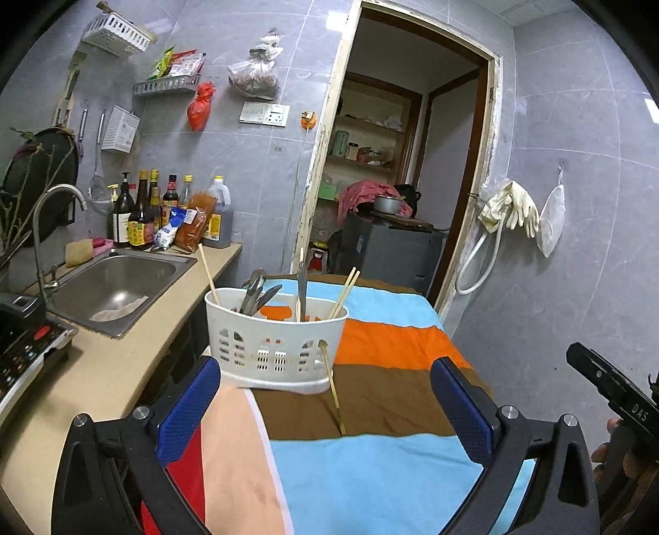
Query: Please tell me the depth of pixel (238, 325) as seen from the camera.
[A] 290 mm
[B] 443 mm
Result: [A] 290 mm
Query: camera to pixel (242, 133) distance pls
[A] 4584 mm
[B] 762 mm
[C] 1385 mm
[D] 2520 mm
Result: [B] 762 mm
Query: From the camera, how far is pixel (171, 146)?
[A] 1054 mm
[B] 735 mm
Result: [B] 735 mm
Query: Tell me if pixel (393, 238) is beyond 3000 mm from the camera.
[A] Yes
[B] No
Result: [B] No
Query: Give an estimate of the distance between pixel (238, 325) and pixel (393, 238).
[A] 1216 mm
[B] 1762 mm
[C] 839 mm
Result: [A] 1216 mm
Query: Depth estimate for pixel (363, 74), please.
[A] 1605 mm
[B] 2277 mm
Result: [A] 1605 mm
Query: Determine whether pixel (196, 118) is positioned at a distance of less than 400 mm from the camera.
[A] Yes
[B] No
Result: [B] No
